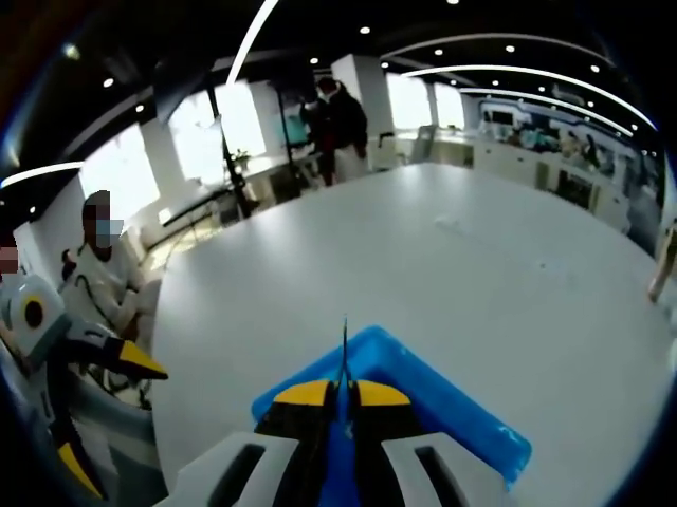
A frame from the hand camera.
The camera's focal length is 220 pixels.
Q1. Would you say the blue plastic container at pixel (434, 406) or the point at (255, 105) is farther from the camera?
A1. The point at (255, 105).

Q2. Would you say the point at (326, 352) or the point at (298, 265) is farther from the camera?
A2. The point at (298, 265).

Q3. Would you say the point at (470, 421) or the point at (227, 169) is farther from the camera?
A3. The point at (227, 169).

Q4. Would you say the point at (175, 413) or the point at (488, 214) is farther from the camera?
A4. The point at (488, 214).

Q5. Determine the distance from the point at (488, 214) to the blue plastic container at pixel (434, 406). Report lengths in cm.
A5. 46.8 cm.

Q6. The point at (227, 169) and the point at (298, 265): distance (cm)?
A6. 60.8 cm.

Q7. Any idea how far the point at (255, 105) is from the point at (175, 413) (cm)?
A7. 439.0 cm.

